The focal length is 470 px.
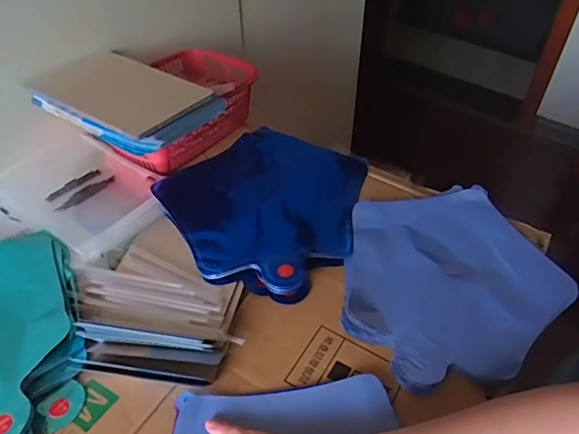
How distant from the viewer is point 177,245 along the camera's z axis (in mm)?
520

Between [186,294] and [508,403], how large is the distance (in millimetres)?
296

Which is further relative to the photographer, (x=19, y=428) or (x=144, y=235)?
(x=144, y=235)

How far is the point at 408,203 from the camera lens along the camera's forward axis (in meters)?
0.571

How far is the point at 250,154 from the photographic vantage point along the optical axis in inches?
26.20

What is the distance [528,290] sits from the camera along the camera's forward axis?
19.13 inches

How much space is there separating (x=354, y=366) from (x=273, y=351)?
0.076 meters

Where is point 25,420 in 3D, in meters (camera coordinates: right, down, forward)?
(-0.201, 0.156, 0.387)

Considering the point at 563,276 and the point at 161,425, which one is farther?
the point at 563,276

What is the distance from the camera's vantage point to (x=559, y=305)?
0.472m

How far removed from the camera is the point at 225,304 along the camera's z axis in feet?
1.511

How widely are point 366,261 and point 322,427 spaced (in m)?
0.179

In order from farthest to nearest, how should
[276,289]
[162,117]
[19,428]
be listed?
[162,117] → [276,289] → [19,428]

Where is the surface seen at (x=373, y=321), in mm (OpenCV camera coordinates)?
(81, 99, 445)

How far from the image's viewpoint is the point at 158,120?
1.661 ft

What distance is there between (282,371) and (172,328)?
4.15 inches

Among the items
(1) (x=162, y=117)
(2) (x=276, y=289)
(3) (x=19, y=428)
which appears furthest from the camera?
(1) (x=162, y=117)

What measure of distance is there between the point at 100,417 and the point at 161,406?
47mm

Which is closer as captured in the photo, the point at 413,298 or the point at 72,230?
the point at 413,298

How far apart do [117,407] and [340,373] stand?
0.617 feet

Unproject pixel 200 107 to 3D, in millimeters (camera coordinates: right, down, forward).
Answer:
(-99, -124, 548)

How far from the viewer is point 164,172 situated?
0.619m

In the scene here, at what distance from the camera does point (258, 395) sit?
406 millimetres
